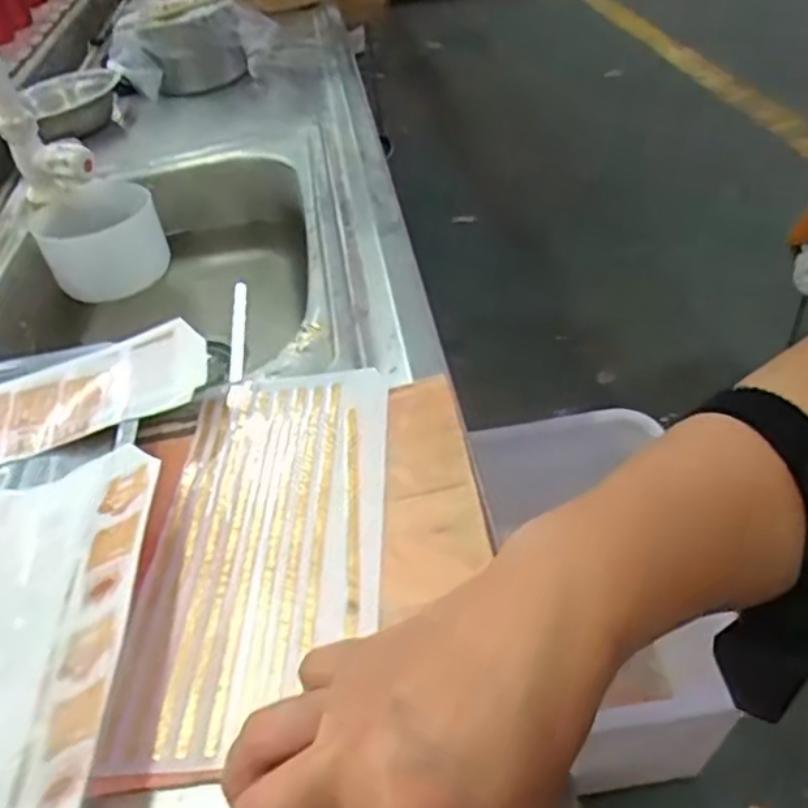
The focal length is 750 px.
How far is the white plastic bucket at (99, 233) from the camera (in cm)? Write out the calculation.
Opposite edges: (48, 267), (157, 213)
Real size ≈ 13.0 cm
Size in the image = √((157 − 48)² + (267 − 213)²) = 122 px
Depth = focal length × real size / size in the image = 750 × 13.0 / 122 = 79.9 cm
